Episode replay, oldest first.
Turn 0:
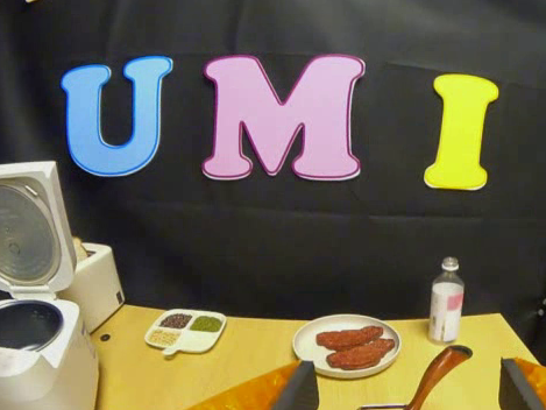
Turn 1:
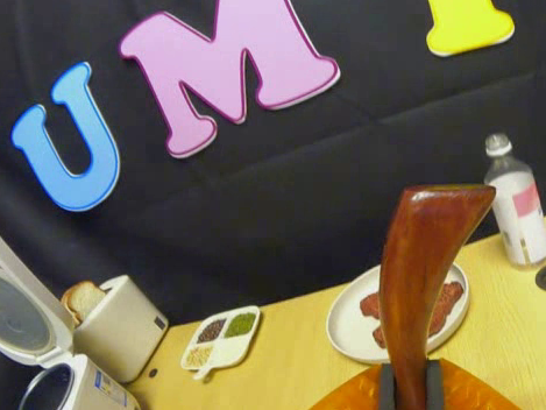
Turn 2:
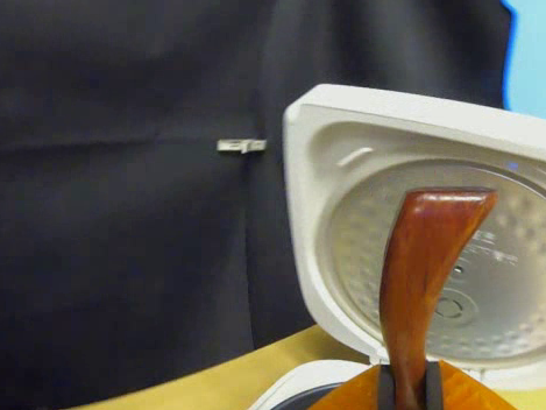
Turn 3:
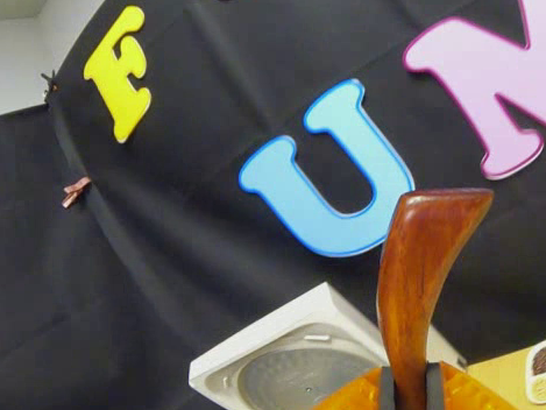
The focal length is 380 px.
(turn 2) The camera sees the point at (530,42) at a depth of 38.4 centimeters.
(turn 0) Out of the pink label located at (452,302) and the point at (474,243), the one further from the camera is the point at (474,243).
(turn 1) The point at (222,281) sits 82.5 centimeters from the camera.
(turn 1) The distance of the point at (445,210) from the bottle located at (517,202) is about 33.9 centimeters.
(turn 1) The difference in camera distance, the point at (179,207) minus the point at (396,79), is 20.9 centimeters.
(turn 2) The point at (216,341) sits 102.7 centimeters from the camera.
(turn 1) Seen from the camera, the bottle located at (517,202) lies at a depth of 35.0 centimeters.
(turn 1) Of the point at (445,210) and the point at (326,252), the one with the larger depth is the point at (326,252).
